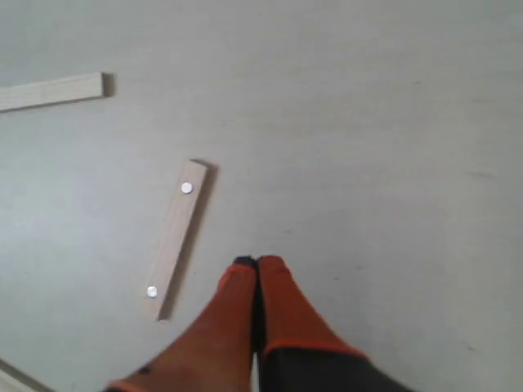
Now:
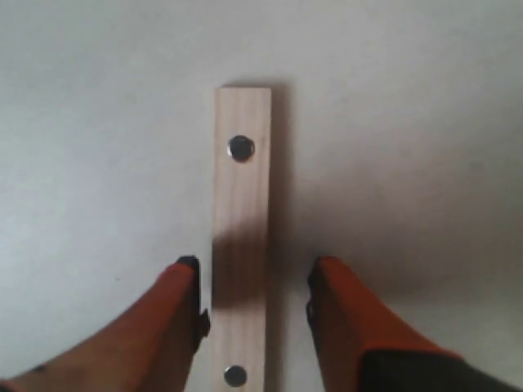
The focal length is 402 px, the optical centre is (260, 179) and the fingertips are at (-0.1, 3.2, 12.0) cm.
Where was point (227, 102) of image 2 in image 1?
[188, 167]
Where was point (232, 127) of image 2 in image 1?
[186, 178]
